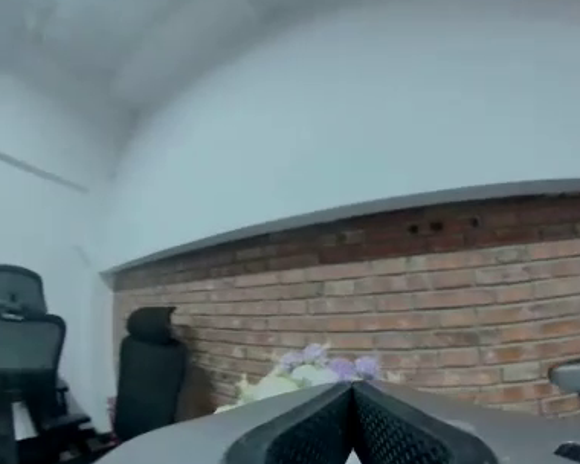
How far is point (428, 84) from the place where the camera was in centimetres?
64.0

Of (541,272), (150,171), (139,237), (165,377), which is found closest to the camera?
(541,272)

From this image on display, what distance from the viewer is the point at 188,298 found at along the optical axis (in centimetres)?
117.0

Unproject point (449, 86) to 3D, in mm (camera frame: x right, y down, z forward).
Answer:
(485, -507, 597)

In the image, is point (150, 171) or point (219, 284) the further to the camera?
point (150, 171)

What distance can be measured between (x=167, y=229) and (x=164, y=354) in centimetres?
59.6

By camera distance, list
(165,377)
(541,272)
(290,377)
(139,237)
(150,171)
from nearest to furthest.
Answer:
(290,377) → (541,272) → (165,377) → (139,237) → (150,171)

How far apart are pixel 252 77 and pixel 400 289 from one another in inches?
51.05

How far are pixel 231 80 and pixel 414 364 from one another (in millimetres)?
1682

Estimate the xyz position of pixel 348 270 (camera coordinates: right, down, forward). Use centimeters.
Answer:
(19.2, 12.8, 74.0)

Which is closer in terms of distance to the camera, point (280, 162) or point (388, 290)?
point (388, 290)

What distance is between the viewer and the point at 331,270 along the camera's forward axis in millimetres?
773

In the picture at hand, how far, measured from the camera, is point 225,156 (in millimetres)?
1068

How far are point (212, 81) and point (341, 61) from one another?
0.965m

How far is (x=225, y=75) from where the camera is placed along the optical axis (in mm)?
1408

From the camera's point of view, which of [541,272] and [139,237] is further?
[139,237]

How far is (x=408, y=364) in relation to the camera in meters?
0.544

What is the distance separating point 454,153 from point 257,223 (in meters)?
0.658

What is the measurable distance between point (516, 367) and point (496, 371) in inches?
2.39

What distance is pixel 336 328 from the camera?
702 millimetres

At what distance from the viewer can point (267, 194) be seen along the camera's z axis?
2.763 feet

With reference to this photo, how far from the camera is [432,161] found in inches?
21.92

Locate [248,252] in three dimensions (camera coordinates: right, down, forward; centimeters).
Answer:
(-18.1, 8.6, 101.2)
